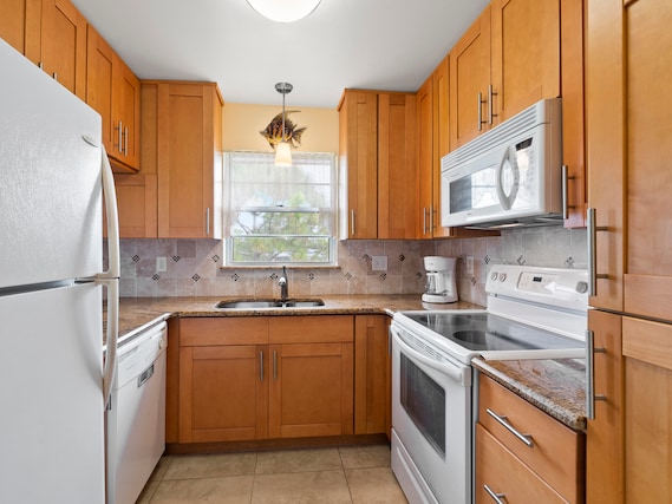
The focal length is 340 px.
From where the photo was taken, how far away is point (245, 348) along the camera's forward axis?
2.03 m

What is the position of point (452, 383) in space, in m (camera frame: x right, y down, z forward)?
(0.42, 0.47, 1.25)

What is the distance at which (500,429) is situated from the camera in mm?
1056

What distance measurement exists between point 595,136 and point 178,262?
2504 mm

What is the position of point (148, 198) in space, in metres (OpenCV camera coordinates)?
(-1.27, -0.36, 2.23)

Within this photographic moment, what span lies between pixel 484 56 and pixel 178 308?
6.98 ft

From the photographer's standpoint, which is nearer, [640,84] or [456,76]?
[640,84]

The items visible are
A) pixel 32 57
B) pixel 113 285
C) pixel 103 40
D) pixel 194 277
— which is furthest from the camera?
pixel 194 277

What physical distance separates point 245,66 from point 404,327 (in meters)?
1.81

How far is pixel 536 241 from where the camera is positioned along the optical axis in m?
1.75

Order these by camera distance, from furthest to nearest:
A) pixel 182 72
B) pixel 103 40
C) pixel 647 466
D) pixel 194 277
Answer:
pixel 194 277 > pixel 182 72 > pixel 103 40 > pixel 647 466

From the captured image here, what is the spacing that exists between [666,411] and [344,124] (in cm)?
230

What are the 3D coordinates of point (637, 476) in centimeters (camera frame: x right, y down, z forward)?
(52, 39, 62)

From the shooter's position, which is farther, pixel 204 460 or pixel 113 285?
pixel 204 460

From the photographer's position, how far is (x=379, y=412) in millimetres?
2159

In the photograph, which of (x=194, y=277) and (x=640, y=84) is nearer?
(x=640, y=84)

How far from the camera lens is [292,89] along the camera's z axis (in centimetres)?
237

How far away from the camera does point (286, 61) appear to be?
6.66ft

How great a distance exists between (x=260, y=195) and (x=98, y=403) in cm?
203

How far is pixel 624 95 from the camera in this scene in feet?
2.10

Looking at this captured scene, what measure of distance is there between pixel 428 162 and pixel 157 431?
2274 millimetres

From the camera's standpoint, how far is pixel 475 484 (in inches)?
45.7

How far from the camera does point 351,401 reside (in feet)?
7.01
